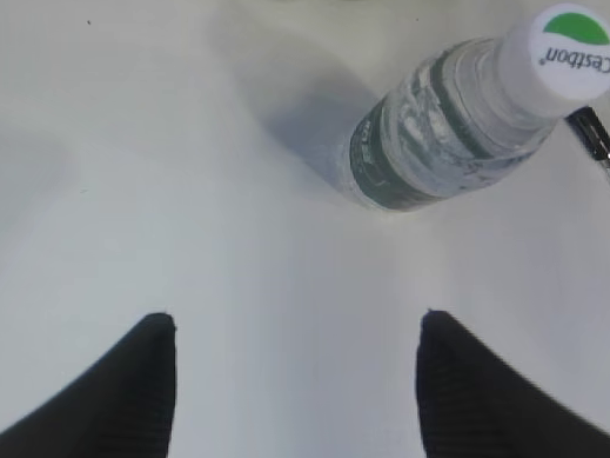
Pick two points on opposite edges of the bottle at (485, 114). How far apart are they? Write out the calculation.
True size: about 5.0 cm
Endpoints: (437, 55), (522, 161)
Size in pixels = sqrt((522 - 437)^2 + (161 - 55)^2) = 136 px
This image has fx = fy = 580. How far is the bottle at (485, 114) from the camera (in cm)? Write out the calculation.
Depth = focal length * true size / size in pixels = 580 * 5.0 / 136 = 21.3 cm
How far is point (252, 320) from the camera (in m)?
0.311
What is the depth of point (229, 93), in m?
0.325
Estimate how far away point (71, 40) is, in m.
0.313
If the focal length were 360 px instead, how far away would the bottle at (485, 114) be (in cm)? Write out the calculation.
Depth = focal length * true size / size in pixels = 360 * 5.0 / 136 = 13.2 cm
